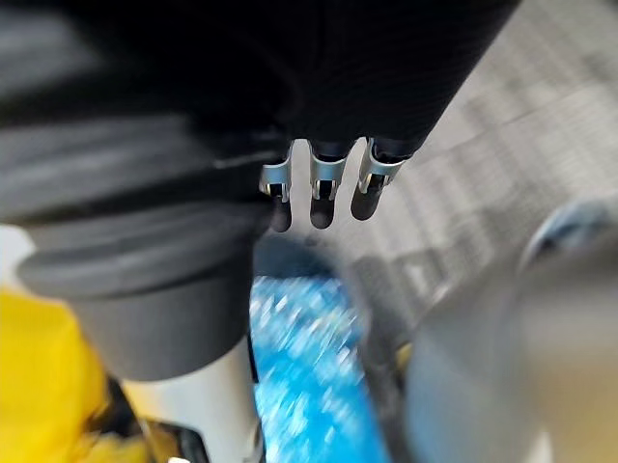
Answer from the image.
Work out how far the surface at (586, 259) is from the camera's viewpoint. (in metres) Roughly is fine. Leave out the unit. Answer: 0.16
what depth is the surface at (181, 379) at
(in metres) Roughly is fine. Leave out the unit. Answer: 0.06
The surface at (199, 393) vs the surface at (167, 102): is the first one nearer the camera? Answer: no
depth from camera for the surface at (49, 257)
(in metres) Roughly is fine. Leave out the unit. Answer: 0.05
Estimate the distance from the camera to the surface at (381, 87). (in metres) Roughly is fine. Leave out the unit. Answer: 0.06
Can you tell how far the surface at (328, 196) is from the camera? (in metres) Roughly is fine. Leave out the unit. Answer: 0.16
